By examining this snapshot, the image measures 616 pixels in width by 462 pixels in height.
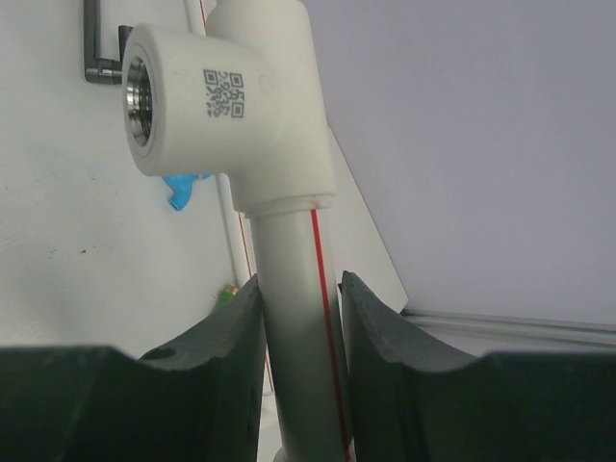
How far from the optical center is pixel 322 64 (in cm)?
63.0

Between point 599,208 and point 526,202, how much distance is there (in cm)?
8.4

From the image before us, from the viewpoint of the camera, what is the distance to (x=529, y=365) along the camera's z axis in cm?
3.4

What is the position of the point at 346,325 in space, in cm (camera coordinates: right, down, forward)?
(1.3, 3.1, 13.0)

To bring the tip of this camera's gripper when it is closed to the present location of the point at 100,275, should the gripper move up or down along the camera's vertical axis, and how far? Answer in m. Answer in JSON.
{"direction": "down", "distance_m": 0.027}

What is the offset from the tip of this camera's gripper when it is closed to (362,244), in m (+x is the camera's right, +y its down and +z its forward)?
(0.104, -0.001, 0.572)

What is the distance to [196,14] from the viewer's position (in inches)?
20.90

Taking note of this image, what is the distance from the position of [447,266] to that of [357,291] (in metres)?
0.622

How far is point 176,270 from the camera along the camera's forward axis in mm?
479

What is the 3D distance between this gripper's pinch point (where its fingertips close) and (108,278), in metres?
0.360

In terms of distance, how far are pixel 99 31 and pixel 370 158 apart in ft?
1.442

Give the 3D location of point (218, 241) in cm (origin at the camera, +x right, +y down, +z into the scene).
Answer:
(-12.7, 0.7, 52.2)

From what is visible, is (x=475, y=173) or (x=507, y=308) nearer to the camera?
(x=475, y=173)

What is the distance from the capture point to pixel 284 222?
111 millimetres

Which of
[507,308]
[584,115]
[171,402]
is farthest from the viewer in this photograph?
[507,308]

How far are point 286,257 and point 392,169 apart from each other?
22.77 inches

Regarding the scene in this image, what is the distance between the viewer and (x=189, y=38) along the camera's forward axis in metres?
0.089

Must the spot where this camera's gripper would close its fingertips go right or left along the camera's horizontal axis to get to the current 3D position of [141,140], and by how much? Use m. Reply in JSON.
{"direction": "left", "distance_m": 0.042}

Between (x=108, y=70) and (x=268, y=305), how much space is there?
1.396ft

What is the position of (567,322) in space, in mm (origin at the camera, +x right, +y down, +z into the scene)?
(415, 139, 597)

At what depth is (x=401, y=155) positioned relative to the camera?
62.8cm

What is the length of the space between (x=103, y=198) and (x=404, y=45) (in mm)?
447

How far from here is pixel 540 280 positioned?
589 mm

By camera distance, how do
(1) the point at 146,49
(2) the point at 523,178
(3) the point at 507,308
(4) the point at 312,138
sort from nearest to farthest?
1. (1) the point at 146,49
2. (4) the point at 312,138
3. (2) the point at 523,178
4. (3) the point at 507,308

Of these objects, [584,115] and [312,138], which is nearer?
[312,138]

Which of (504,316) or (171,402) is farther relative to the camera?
(504,316)

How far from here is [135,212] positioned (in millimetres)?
452
